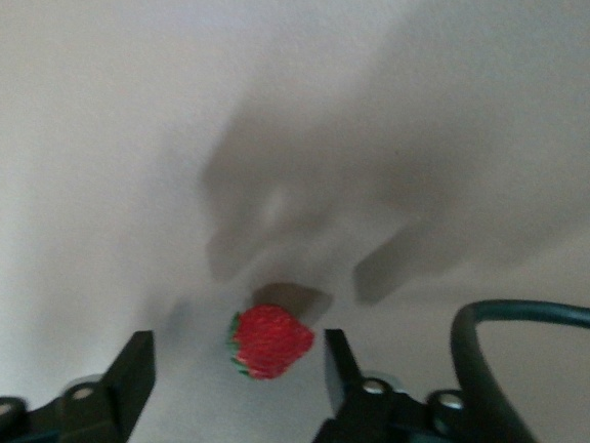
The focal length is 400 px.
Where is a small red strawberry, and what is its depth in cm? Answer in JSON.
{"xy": [267, 339], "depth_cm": 16.9}
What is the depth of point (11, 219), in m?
0.200
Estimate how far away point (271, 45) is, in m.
0.144
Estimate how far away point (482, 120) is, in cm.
13.9
